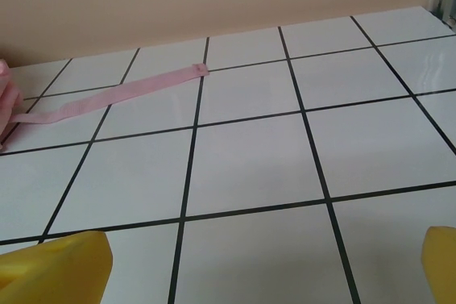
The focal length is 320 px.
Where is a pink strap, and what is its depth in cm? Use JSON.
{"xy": [131, 89], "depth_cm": 35.9}
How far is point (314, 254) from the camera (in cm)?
18.8
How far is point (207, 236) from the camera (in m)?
0.206
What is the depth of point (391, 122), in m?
0.266
